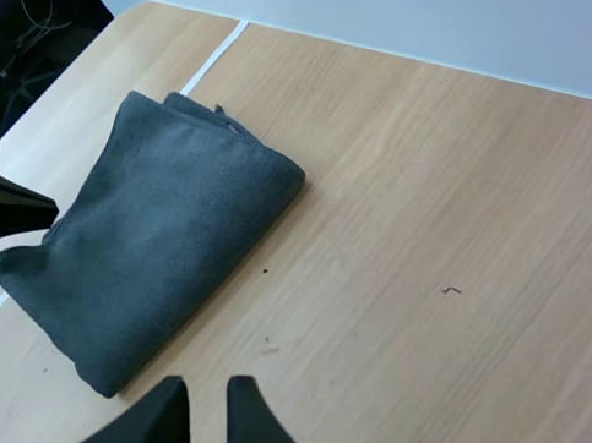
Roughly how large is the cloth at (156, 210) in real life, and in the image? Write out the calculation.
Actual span ≈ 22.0 cm
Edges: (50, 336), (233, 120)
Span in the image = √((233 − 50)² + (336 − 120)²) = 283 px
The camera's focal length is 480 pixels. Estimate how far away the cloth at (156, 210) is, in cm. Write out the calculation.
Distance from the camera = focal length × actual span ÷ span in the image = 480 × 22.0 ÷ 283 = 37.3 cm
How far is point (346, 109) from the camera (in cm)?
36.1
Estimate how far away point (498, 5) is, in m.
0.274
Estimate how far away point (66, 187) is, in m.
0.465
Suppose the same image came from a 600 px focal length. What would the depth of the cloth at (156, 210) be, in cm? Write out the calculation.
Distance from the camera = focal length × actual span ÷ span in the image = 600 × 22.0 ÷ 283 = 46.6 cm
